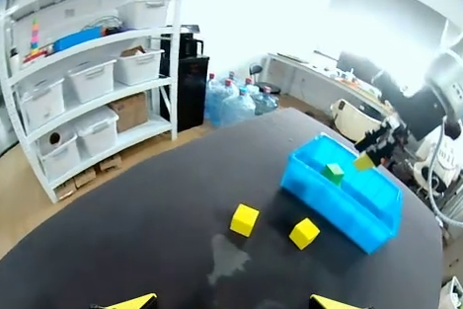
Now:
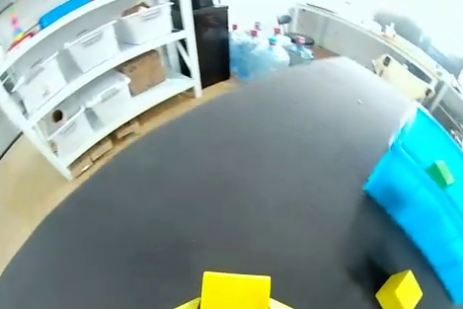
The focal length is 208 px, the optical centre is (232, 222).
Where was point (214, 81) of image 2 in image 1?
[189, 126]
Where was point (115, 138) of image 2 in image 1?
[99, 170]
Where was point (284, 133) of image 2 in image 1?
[235, 159]
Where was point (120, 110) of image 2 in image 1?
[107, 143]
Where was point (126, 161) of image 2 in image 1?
[143, 168]
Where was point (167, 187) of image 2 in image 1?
[169, 182]
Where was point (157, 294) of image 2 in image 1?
[163, 231]
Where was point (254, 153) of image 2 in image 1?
[217, 169]
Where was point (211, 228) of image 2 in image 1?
[194, 201]
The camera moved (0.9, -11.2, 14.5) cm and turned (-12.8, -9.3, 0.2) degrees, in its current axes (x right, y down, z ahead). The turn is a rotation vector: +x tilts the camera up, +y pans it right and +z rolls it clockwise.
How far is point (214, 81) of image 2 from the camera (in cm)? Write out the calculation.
In image 1: (189, 126)
Lens distortion: too large to triangulate
Depth by eye ≈ 134.8 cm
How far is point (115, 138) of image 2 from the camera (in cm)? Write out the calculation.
In image 1: (99, 170)
Lens distortion: too large to triangulate
Depth by eye ≈ 116.8 cm
